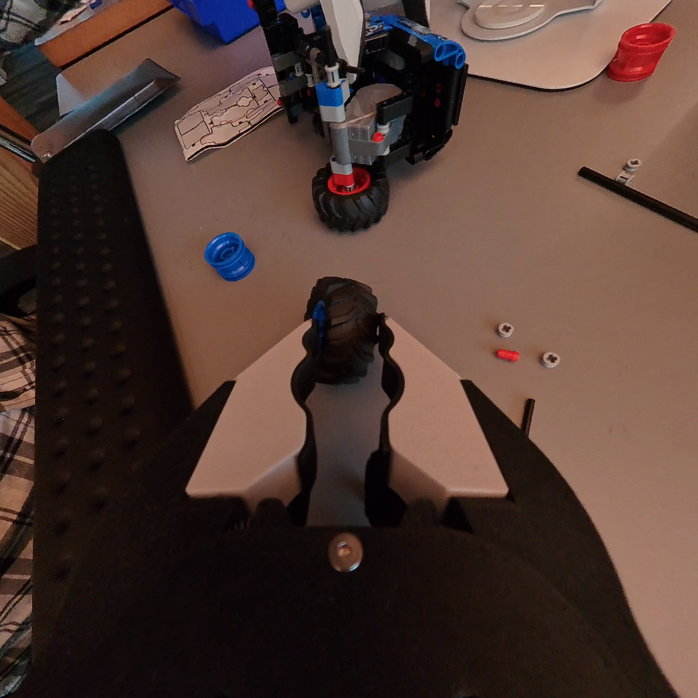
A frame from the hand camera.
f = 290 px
range delta the sticker sheet near (226, 109) minus the truck near (377, 94)	15 centimeters
3D dist the red hub near (640, 52) to point (692, 201)	13 centimeters
point (625, 8) depth value	25 centimeters
the loose blue hub near (229, 257) depth estimate	22 centimeters
the black studded mat near (90, 302)–the loose blue hub near (229, 257) distance	11 centimeters
depth reading for the red hub near (640, 52)	21 centimeters
